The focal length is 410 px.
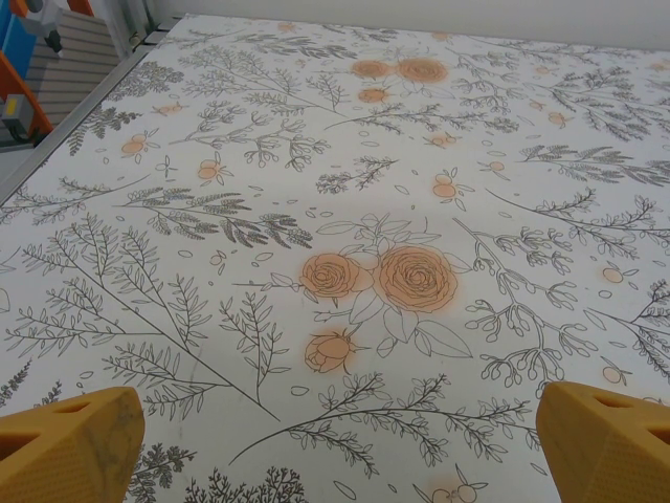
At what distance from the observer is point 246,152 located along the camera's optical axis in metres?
0.26

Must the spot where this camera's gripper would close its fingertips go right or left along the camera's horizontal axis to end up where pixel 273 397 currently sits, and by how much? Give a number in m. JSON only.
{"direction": "left", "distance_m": 0.024}

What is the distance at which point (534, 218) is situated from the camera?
22.5cm

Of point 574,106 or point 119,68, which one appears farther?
point 119,68

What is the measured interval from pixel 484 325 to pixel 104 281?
17.9 cm

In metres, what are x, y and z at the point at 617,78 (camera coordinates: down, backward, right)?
(-0.136, -0.321, 0.225)

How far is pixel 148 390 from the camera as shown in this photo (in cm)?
16.4

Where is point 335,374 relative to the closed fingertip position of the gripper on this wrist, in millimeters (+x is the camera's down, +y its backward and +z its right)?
(15, -75, 0)

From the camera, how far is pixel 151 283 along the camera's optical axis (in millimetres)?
197

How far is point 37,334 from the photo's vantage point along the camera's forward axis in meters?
0.18

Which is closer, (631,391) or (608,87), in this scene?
(631,391)

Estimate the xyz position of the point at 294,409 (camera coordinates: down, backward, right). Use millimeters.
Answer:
(61, -160, -14)

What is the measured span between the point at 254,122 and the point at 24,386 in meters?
0.20

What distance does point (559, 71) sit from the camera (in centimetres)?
32.6

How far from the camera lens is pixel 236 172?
24.8 cm

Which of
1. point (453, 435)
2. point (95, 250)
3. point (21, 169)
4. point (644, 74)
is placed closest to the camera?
point (453, 435)

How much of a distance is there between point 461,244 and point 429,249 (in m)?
0.02

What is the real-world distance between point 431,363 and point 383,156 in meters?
0.14

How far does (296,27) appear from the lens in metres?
0.37

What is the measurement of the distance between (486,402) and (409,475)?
0.04 metres

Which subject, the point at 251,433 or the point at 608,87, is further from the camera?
the point at 608,87

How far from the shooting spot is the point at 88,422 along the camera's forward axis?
7.6 cm

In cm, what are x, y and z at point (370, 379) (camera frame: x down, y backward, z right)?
(5.2, -16.8, 1.6)

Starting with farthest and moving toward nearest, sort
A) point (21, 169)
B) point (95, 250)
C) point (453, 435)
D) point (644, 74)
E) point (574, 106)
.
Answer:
1. point (644, 74)
2. point (574, 106)
3. point (21, 169)
4. point (95, 250)
5. point (453, 435)

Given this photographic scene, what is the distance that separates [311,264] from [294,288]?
0.64 inches

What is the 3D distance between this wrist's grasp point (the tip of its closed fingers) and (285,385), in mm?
78

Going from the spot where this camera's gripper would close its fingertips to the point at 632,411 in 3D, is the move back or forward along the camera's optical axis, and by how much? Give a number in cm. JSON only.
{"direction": "back", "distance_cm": 1.9}
